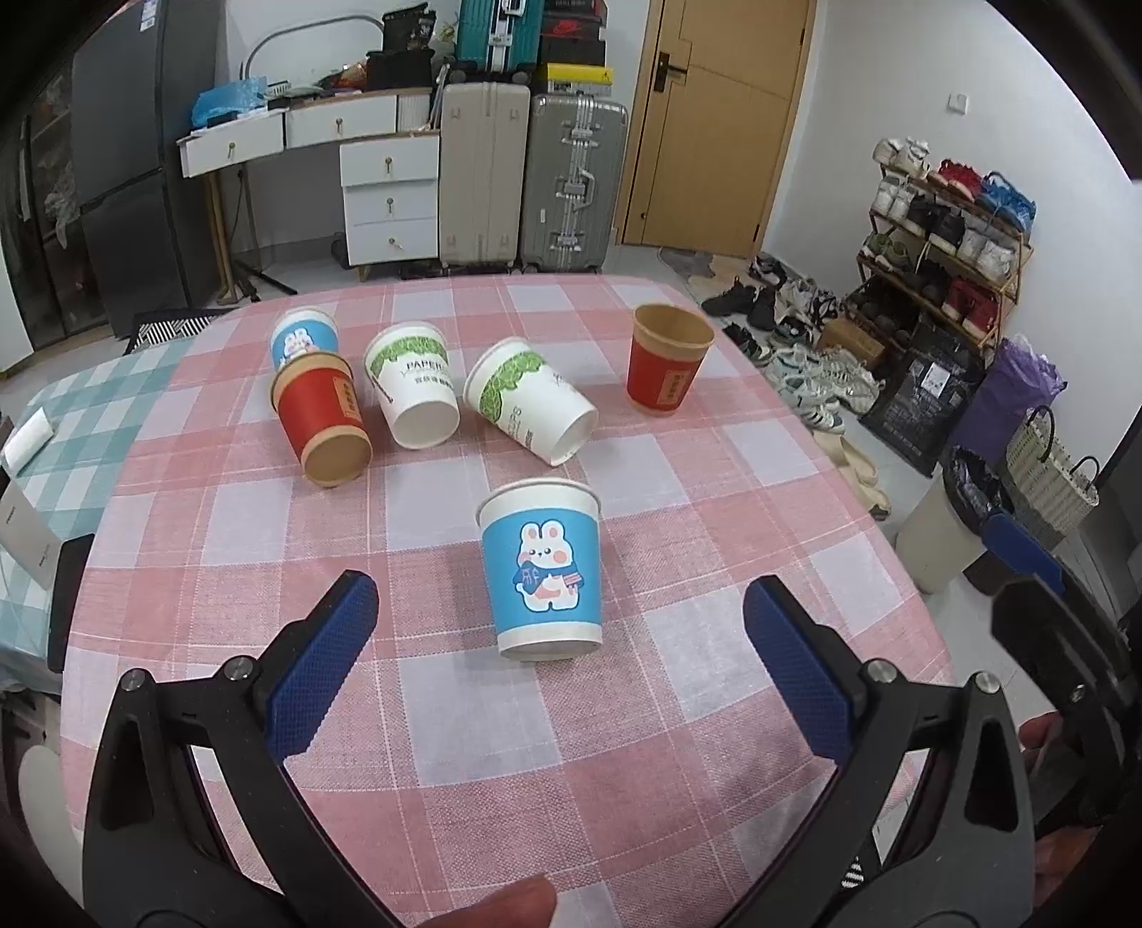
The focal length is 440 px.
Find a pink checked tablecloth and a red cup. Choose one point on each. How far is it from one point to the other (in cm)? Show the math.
Pink checked tablecloth: pixel (500, 729), depth ≈ 20.0 cm
Red cup: pixel (668, 360), depth ≈ 34.9 cm
Difference in the image plane ≈ 25.4 cm
Depth difference = 34.9 − 20.0 = 14.9 cm
Straight-line distance = √(difference in the image plane² + depth difference²) = √(25.4² + 14.9²) = 29.4 cm
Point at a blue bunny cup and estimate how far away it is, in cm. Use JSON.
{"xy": [541, 572], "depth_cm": 20.8}
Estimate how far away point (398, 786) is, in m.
0.167
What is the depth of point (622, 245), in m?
2.154
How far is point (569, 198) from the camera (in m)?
1.431
